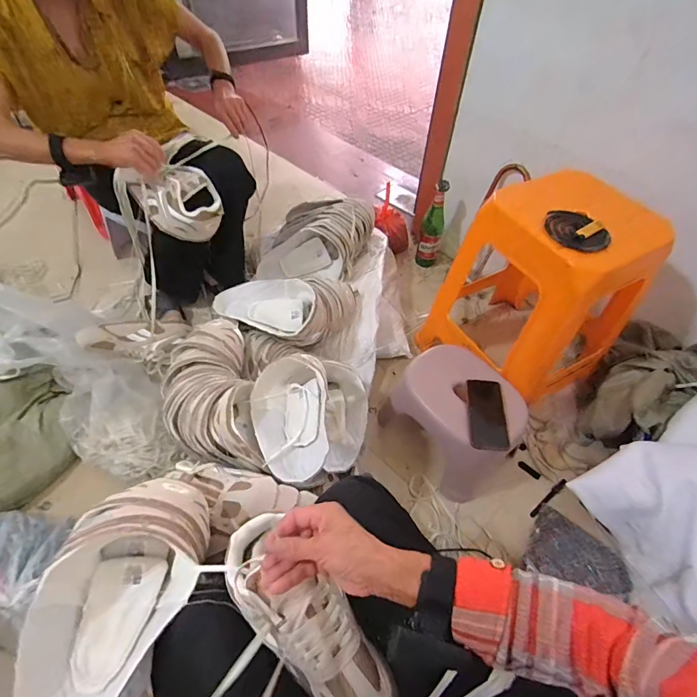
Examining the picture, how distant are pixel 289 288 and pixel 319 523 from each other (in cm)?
72.6

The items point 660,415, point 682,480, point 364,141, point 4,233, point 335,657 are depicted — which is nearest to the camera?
point 335,657

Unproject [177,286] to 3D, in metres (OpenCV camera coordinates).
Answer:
(-0.515, -0.184, 1.229)

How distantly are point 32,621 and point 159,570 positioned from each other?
0.13m

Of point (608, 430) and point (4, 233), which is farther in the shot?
point (4, 233)

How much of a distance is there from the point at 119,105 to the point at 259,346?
0.69 meters

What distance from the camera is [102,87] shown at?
987 mm

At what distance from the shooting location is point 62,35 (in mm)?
907

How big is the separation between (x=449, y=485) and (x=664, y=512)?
17.26 inches

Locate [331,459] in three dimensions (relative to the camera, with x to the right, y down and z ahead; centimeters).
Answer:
(-3.1, 22.0, 78.2)

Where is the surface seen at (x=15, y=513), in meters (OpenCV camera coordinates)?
(-0.686, 0.342, 0.833)

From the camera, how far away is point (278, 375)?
0.82 m

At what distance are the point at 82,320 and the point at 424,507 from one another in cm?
102.0

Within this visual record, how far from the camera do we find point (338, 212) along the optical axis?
3.808ft

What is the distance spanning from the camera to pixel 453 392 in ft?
2.83

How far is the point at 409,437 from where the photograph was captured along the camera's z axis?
96.3 cm

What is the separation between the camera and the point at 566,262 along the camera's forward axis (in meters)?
0.70

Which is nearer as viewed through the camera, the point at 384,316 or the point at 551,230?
the point at 551,230

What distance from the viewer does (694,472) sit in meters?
0.81

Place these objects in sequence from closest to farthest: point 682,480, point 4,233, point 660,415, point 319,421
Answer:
1. point 319,421
2. point 682,480
3. point 660,415
4. point 4,233

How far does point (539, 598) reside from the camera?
12.65 inches

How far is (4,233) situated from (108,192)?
1.903 ft

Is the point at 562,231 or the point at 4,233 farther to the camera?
the point at 4,233
